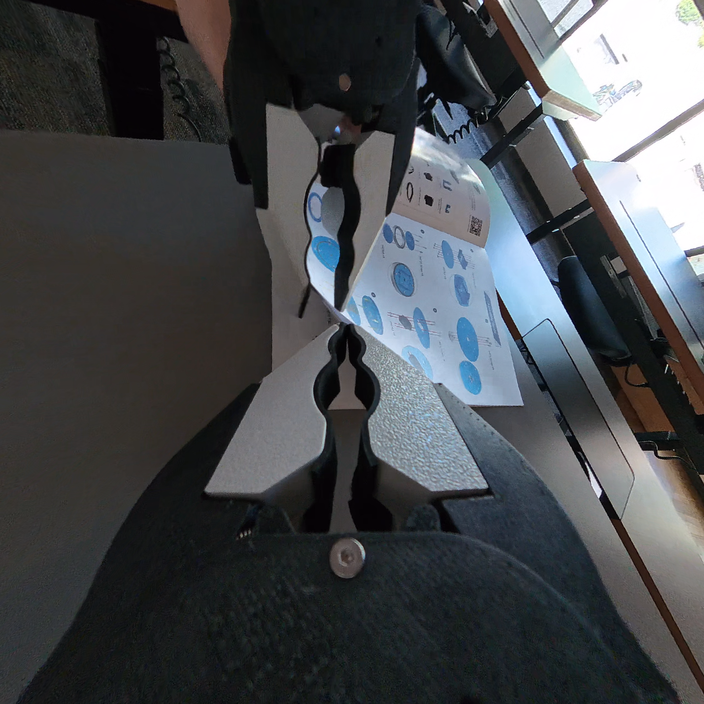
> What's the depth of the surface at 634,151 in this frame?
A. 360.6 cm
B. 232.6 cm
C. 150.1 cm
B.
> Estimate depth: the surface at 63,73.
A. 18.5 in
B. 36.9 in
B.
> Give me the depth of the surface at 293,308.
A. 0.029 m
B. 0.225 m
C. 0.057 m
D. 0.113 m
B.
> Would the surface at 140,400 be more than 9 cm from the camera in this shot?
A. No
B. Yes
B.
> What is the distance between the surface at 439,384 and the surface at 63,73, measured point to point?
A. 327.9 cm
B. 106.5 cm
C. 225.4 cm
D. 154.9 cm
D.
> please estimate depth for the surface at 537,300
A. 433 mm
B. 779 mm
A.
